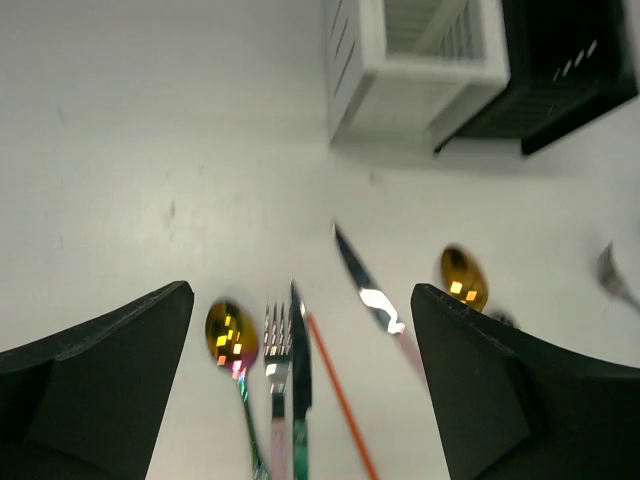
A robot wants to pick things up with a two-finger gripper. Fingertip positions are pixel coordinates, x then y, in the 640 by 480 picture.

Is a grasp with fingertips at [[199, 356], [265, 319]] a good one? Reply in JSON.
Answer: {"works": true}

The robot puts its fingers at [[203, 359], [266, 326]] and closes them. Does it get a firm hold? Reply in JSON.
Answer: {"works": true}

